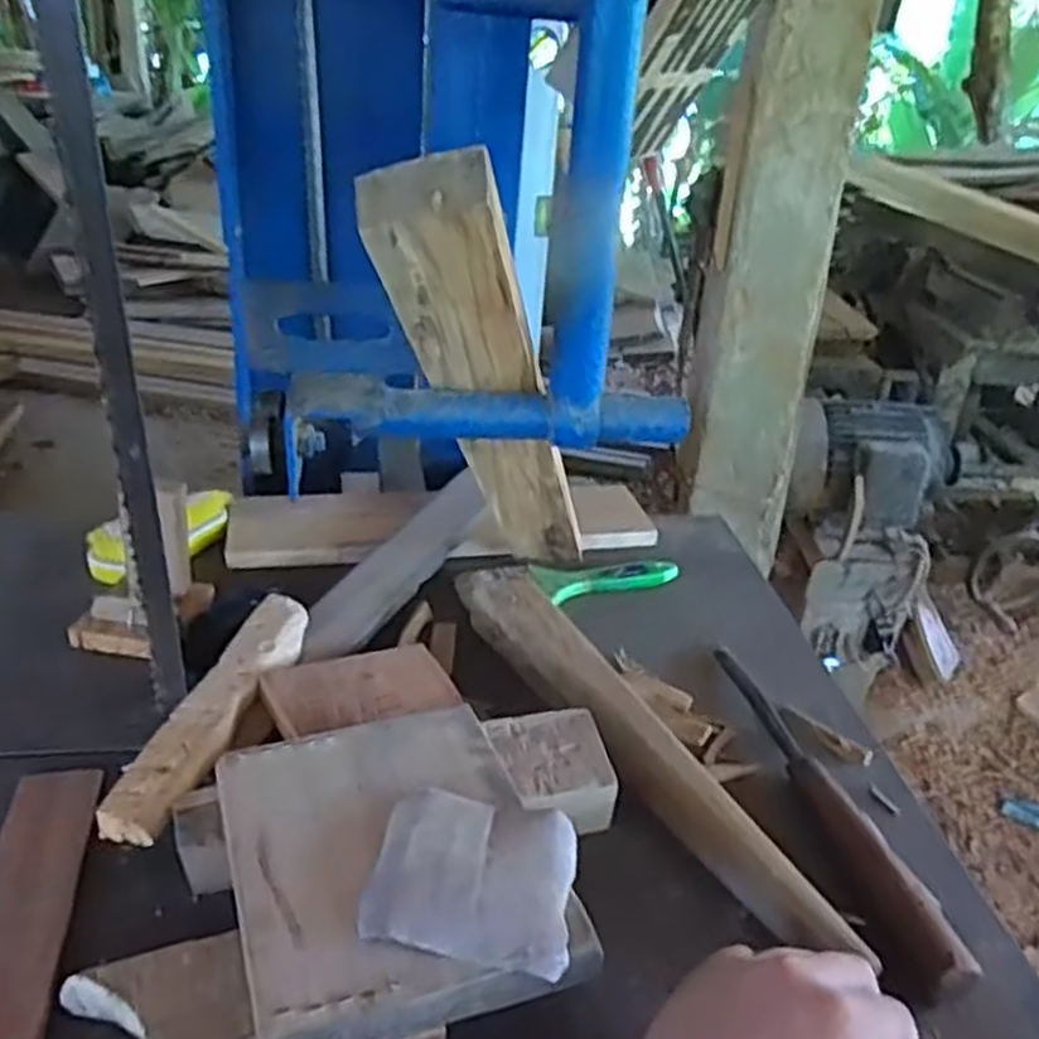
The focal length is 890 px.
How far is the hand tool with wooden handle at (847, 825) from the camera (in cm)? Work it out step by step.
Endpoints: (713, 650), (967, 986)
Physical size ≈ 27.4 cm
Size in the image = √((967 - 713)² + (986 - 650)²) = 421 px
Depth = focal length · physical size / size in the image = 890 · 27.4 / 421 = 57.9 cm
